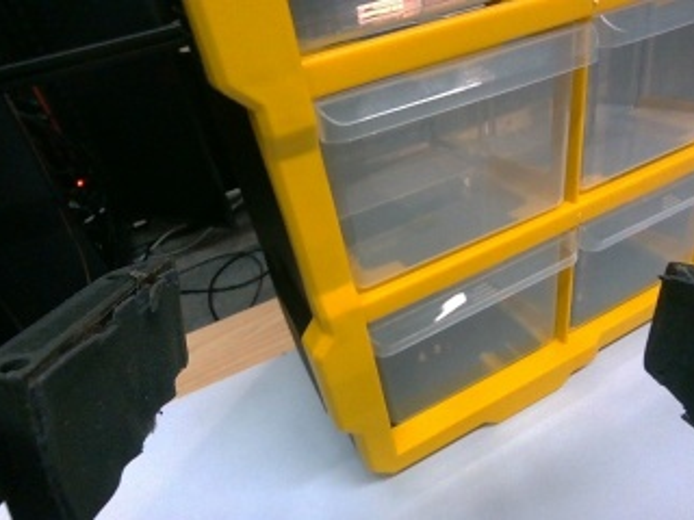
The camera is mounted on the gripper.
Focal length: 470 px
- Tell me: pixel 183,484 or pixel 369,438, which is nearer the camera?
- Pixel 369,438.
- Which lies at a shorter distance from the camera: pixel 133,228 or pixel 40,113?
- Pixel 40,113.
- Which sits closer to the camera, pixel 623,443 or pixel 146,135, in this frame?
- Pixel 623,443.
